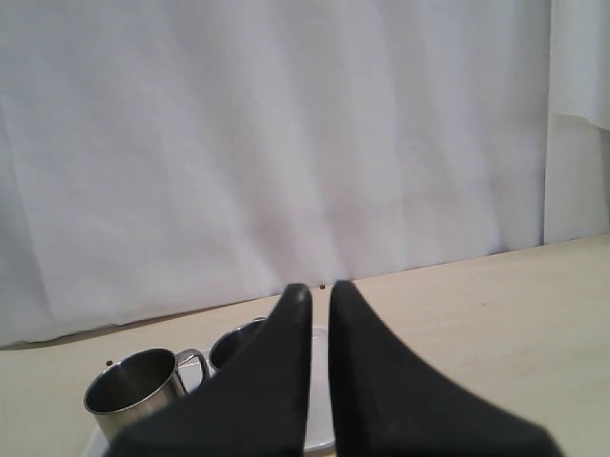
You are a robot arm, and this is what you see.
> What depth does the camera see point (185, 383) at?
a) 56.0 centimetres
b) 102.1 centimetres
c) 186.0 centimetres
a
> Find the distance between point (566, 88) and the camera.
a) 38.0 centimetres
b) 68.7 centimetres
b
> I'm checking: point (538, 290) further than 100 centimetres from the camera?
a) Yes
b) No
b
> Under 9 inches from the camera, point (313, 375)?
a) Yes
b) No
b
